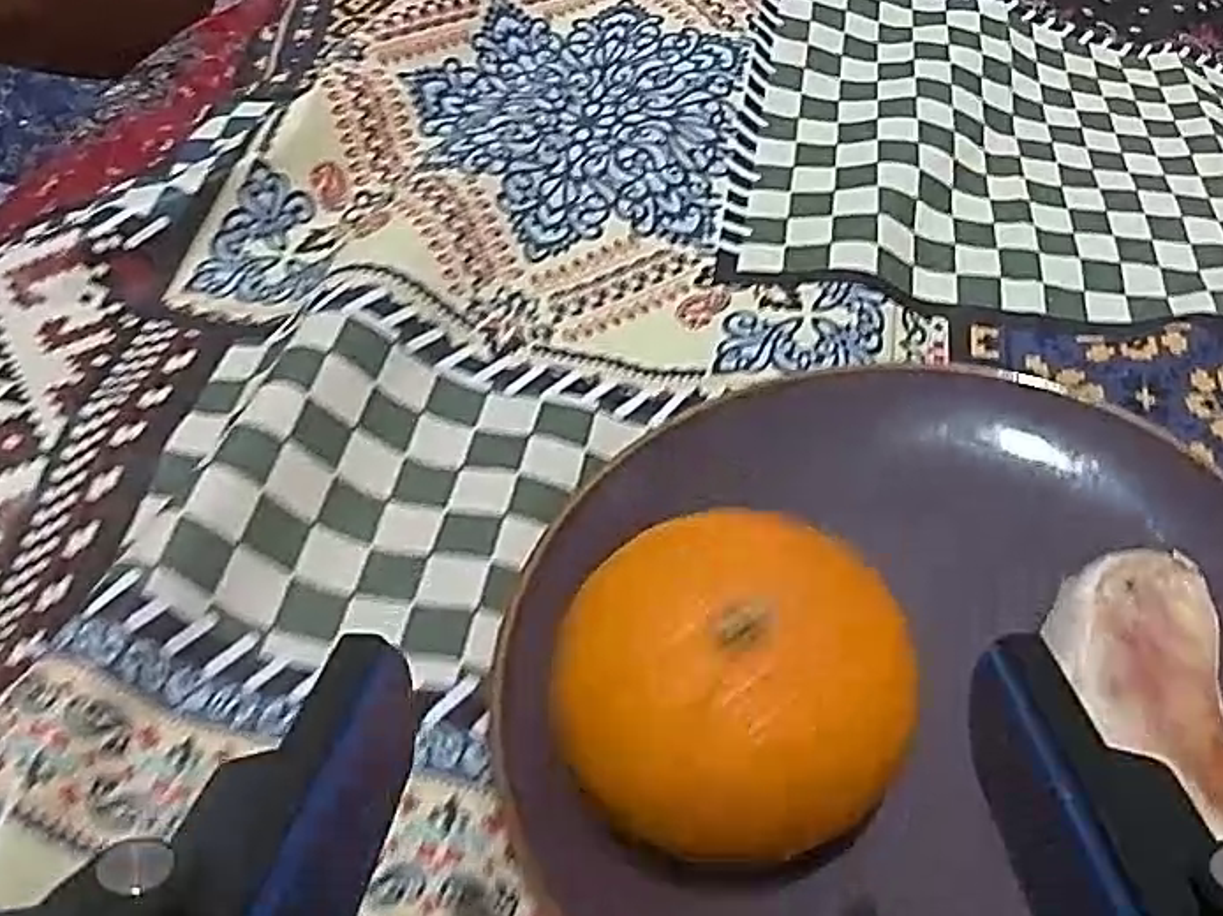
Does the round orange fit in 100 mm of space side to side? Format: JSON
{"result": true}

Please report the distance between the lens and the round orange. Report lengths in mm. Format: JSON
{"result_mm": 175}

Measure how far the round orange at pixel x=735, y=684 and the brown plate at pixel x=1049, y=460 are from each other. Report lengths in mm. Format: JSON
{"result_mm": 128}

